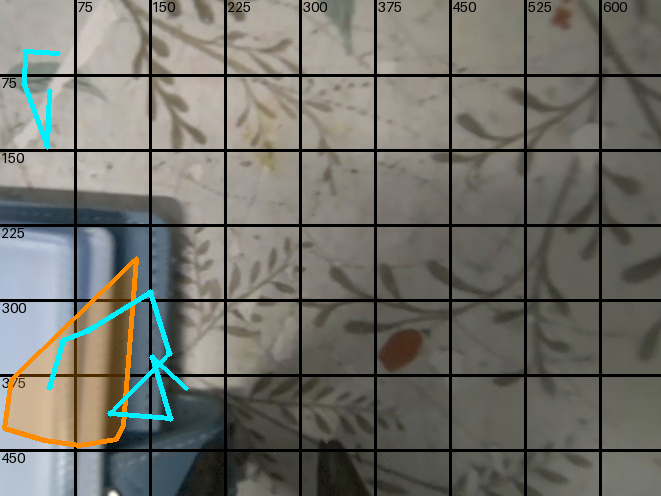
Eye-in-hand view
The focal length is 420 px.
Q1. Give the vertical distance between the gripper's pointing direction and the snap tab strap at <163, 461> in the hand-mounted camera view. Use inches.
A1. up 0.1 in

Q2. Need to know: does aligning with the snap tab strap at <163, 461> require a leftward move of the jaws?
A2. yes

